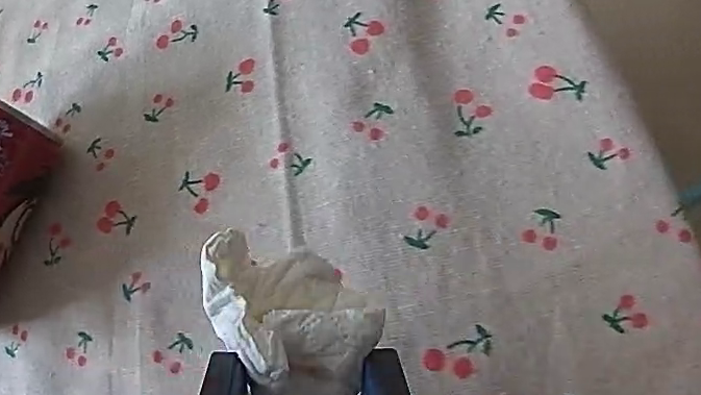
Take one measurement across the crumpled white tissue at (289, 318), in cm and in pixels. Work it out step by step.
Actual size ≈ 2.7 cm
Endpoints: (226, 346), (354, 291)
Size in pixels = √((354 − 226)² + (346 − 291)²) = 139 px
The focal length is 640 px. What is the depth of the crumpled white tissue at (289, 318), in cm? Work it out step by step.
Depth = focal length × actual size / size in pixels = 640 × 2.7 / 139 = 12.4 cm
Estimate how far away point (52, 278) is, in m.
0.23
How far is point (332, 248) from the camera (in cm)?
18.9
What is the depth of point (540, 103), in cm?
18.7
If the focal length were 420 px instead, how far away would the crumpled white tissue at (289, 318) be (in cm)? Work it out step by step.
Depth = focal length × actual size / size in pixels = 420 × 2.7 / 139 = 8.2 cm
